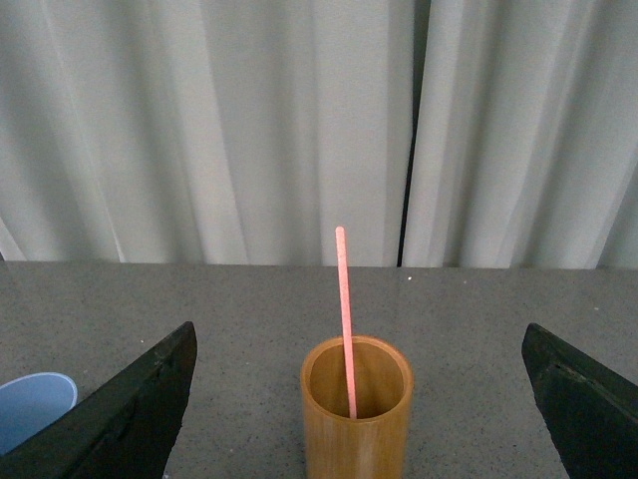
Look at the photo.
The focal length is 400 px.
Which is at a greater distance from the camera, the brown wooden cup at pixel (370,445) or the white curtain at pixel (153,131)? The white curtain.
